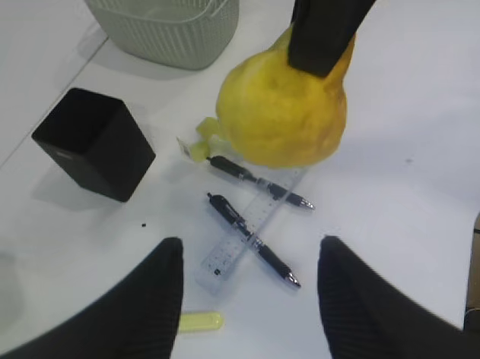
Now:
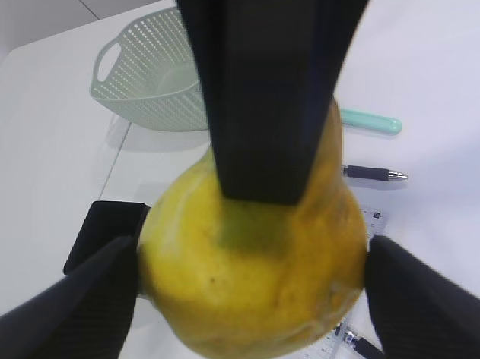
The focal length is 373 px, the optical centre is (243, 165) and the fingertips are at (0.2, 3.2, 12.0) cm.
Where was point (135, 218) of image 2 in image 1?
[113, 110]
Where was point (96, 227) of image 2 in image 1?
[73, 109]
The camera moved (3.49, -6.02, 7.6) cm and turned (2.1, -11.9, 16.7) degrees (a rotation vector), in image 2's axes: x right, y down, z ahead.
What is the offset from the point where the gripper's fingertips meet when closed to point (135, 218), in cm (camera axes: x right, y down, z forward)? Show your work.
Match in image 1: (113, 110)
Lens distortion: small
With the camera's turn undone = (113, 110) rotated by (-2.1, 11.9, -16.7) degrees = (187, 153)
Shift in y = 153 - 218 = -65 px
Pixels from centre = 153 - 165 = -12 px
Depth = (focal length × move down - pixels from centre × move ahead) / shift = (373 × (-6.02) - (-12) × 7.6) / (-65) = (-2245.46 - (-91.2)) / (-65) = -2154.26 / (-65) = 33.1 cm
Right of the camera = (x - centre x) × depth / focal length = (135 - 243) × 33.1 / 373 = -9.6 cm
Down from the camera = (y - centre y) × depth / focal length = (218 - 165) × 33.1 / 373 = 4.7 cm
From the fingertips = (right, down, depth) - fingertips = (-9.6, 4.7, 33.1) - (0.2, 3.2, 12.0) = (-9.8, 1.5, 21.1) cm
Would the fingertips close on that exact spot? no
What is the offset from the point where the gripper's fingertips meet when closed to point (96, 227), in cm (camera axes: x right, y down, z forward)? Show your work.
Match in image 1: (73, 109)
Lens distortion: small
With the camera's turn undone = (73, 109) rotated by (-2.1, 11.9, -16.7) degrees = (153, 163)
Shift in y = 163 - 227 = -64 px
Pixels from centre = 163 - 165 = -2 px
Depth = (focal length × move down - pixels from centre × move ahead) / shift = (373 × (-6.02) - (-2) × 7.6) / (-64) = (-2245.46 - (-15.2)) / (-64) = -2230.26 / (-64) = 34.8 cm
Right of the camera ≈ -13.5 cm
Down from the camera ≈ 5.8 cm
From the fingertips = (right, down, depth) - fingertips = (-13.5, 5.8, 34.8) - (0.2, 3.2, 12.0) = (-13.7, 2.6, 22.8) cm
Would the fingertips close on that exact spot? no
